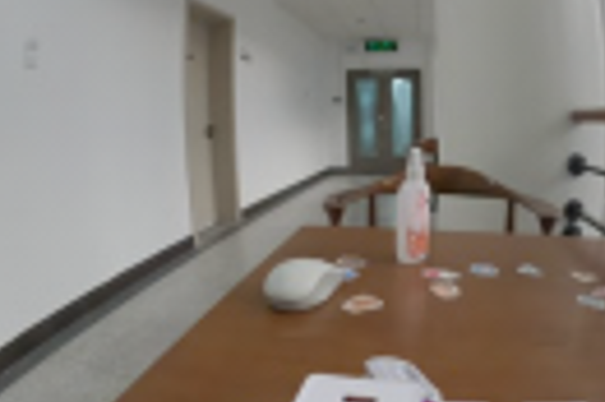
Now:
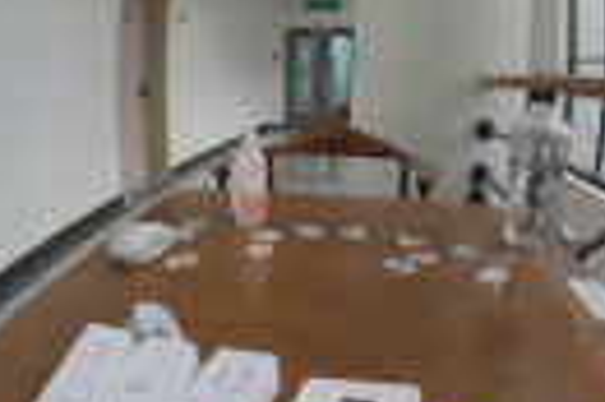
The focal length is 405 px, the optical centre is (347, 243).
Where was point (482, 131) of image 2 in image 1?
[574, 167]
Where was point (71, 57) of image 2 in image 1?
[137, 93]
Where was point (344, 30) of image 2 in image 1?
[404, 71]
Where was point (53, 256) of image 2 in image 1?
[120, 295]
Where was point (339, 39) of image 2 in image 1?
[398, 81]
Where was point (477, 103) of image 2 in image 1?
[568, 139]
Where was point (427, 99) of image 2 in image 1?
[519, 135]
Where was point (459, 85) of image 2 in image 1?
[550, 120]
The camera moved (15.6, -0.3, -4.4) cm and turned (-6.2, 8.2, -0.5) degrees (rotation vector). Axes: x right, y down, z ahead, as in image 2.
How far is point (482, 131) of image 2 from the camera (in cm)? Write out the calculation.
In image 1: (574, 167)
Lens distortion: too large to triangulate
Depth ≈ 151.7 cm
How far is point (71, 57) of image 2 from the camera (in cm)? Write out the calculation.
In image 1: (137, 93)
Lens distortion: too large to triangulate
Depth ≈ 203.2 cm
